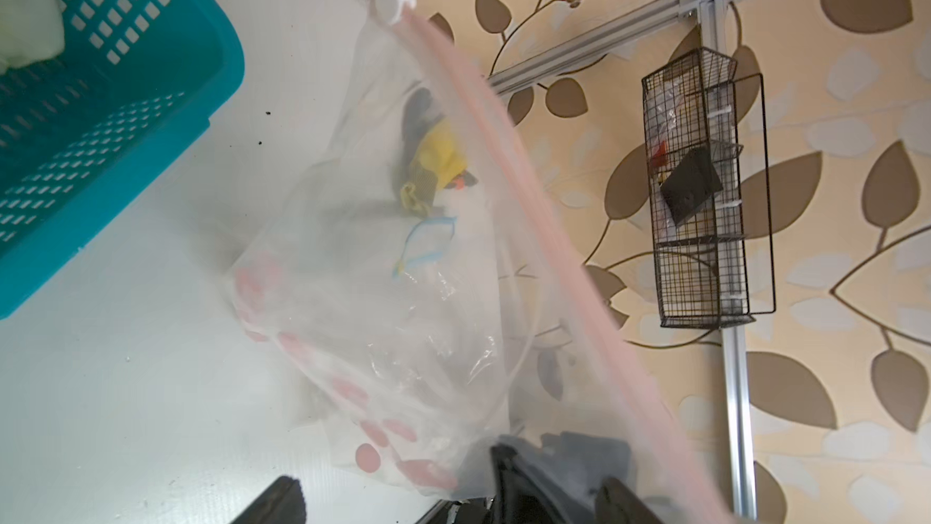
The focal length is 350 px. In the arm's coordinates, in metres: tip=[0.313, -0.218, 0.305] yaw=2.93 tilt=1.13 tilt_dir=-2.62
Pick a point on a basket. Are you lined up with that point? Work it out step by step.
Basket: at (63, 133)
Spot straight below the gripper: (104, 417)
Offset right in the image ≈ -0.045 m
Offset up in the image ≈ 0.178 m
Image right, in the arm's axes = (cos(yaw), sin(yaw)) = (cos(2.93), sin(2.93)) = (-0.978, 0.210)
Image up, in the arm's axes = (-sin(yaw), cos(yaw)) = (-0.210, -0.978)
Move = offset right × image right + offset up × image up = -0.045 × (-0.978, 0.210) + 0.178 × (-0.210, -0.978) = (0.007, -0.184) m
New position = tip + move = (0.313, -0.218) + (0.007, -0.184) = (0.320, -0.402) m
Distance to move = √(0.007² + (-0.184)²) = 0.184 m
Lined up (within 0.02 m)? 0.184 ≥ 0.02, so no
